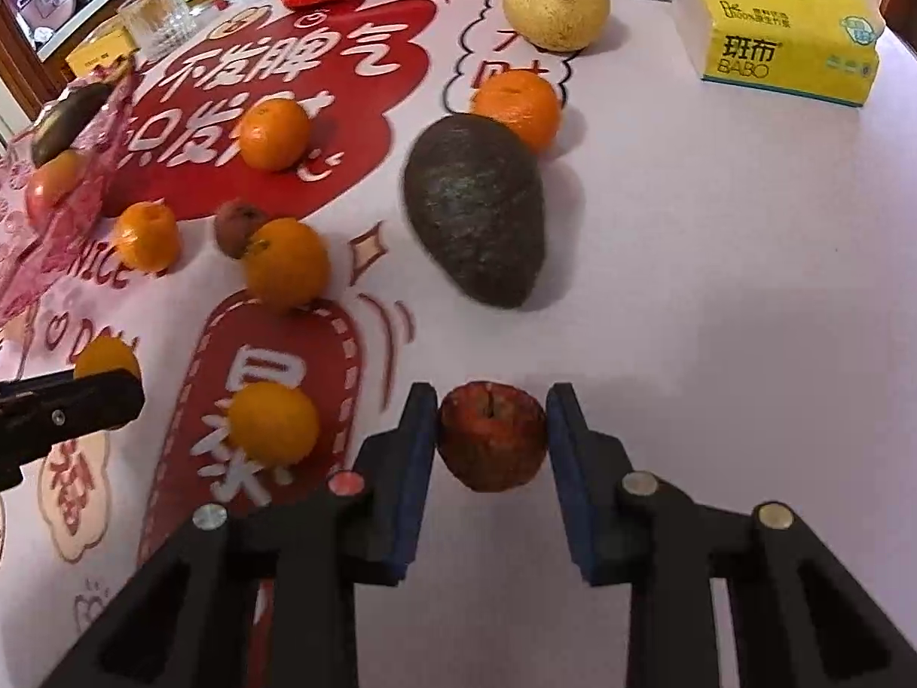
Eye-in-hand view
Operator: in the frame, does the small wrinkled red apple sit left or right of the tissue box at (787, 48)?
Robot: left
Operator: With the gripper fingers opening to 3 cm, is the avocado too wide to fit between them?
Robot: yes
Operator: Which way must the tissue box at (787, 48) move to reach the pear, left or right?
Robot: left
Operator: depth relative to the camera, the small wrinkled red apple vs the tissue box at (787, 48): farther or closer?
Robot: closer
